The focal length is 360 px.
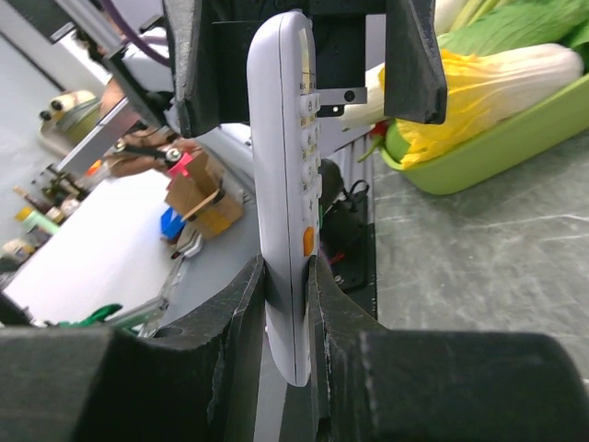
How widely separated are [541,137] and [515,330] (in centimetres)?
22.9

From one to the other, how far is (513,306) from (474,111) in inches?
7.74

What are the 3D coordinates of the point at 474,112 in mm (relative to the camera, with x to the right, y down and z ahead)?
(179, -110, 372)

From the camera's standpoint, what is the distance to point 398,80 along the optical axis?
0.545ft

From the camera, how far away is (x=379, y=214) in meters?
0.559

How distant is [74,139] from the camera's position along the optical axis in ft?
8.758

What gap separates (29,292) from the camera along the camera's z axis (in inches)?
71.74

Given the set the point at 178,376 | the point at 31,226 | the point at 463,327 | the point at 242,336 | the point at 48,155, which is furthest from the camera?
the point at 48,155

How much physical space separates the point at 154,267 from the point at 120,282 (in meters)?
0.239

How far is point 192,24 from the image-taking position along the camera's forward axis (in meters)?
0.144

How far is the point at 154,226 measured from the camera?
8.083ft

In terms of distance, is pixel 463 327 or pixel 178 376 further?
pixel 463 327

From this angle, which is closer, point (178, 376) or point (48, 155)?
point (178, 376)

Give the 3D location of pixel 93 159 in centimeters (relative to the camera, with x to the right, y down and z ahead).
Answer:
(-50.4, -14.3, 87.0)

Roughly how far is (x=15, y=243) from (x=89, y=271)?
1.518ft

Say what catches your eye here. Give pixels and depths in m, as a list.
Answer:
- remote [287,184]: 0.120 m
- green tray [497,138]: 0.404 m

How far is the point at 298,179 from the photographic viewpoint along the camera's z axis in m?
0.121

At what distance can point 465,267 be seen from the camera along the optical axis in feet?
1.305
